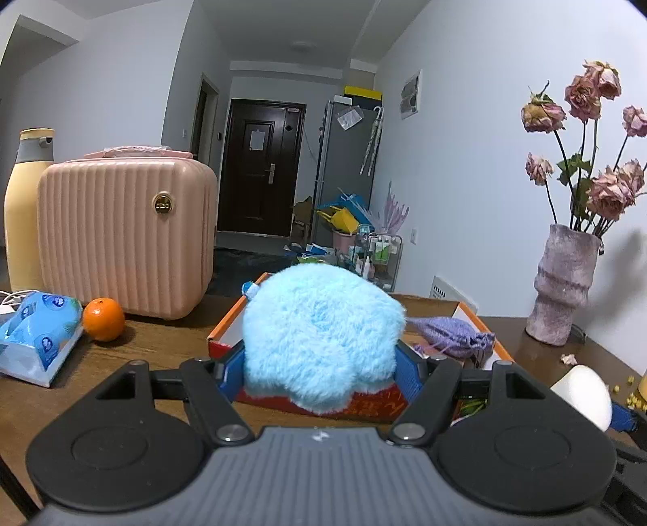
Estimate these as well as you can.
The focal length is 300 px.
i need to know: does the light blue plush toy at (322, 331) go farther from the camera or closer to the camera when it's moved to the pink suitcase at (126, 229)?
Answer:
farther
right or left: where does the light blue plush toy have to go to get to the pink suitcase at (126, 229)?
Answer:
left
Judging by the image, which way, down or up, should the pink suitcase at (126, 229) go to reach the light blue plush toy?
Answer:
down
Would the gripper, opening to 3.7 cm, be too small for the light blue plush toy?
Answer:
yes
